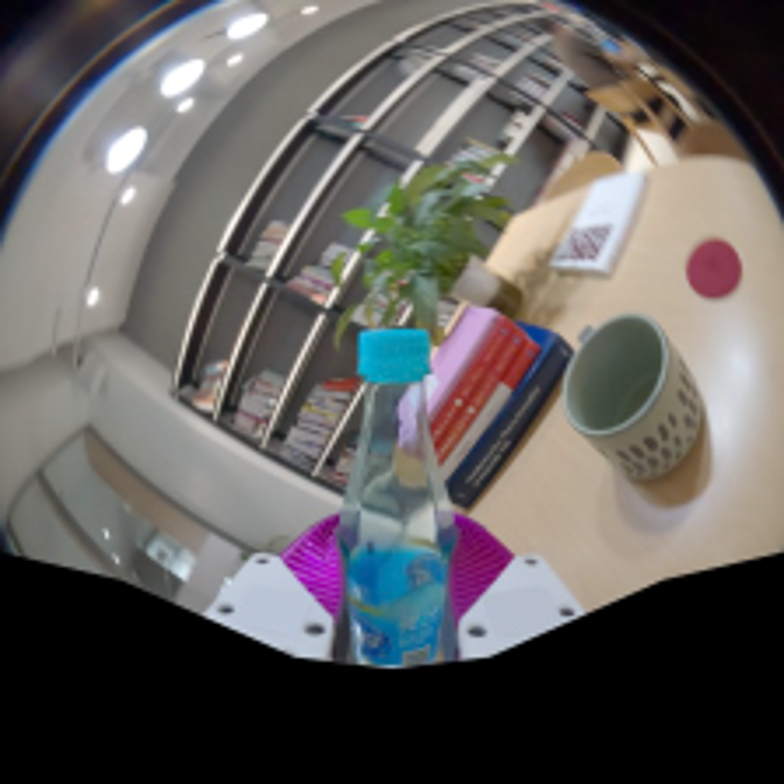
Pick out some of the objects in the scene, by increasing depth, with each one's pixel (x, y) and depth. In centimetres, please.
1. red book: [505, 341]; 33.6 cm
2. red book: [516, 355]; 33.9 cm
3. red book: [442, 421]; 36.6 cm
4. dark blue book: [474, 474]; 37.0 cm
5. green potted plant: [425, 246]; 41.8 cm

